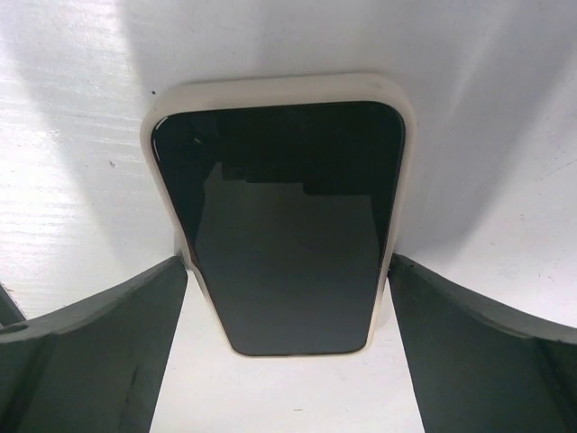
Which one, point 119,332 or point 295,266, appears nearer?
point 119,332

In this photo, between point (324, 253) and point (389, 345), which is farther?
point (389, 345)

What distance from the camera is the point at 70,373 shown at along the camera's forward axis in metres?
0.073

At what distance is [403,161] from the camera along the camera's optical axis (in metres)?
0.103

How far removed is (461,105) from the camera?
101 millimetres

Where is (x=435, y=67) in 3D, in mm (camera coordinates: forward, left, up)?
(94, -39, 41)

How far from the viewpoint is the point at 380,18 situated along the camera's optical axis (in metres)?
0.085

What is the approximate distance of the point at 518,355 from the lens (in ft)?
0.210

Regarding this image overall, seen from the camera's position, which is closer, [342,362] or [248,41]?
[248,41]

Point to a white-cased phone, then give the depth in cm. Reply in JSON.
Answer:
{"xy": [287, 216], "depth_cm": 11.8}

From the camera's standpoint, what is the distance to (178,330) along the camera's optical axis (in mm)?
192

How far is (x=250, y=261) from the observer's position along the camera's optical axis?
134 millimetres

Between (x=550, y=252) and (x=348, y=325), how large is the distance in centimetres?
9.4

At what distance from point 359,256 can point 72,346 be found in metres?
0.094

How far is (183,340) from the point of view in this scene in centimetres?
20.0

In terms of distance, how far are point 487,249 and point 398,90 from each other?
90mm

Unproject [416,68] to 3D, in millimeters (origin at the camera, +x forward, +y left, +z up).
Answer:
(94, -34, 41)

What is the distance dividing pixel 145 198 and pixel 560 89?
0.133 metres
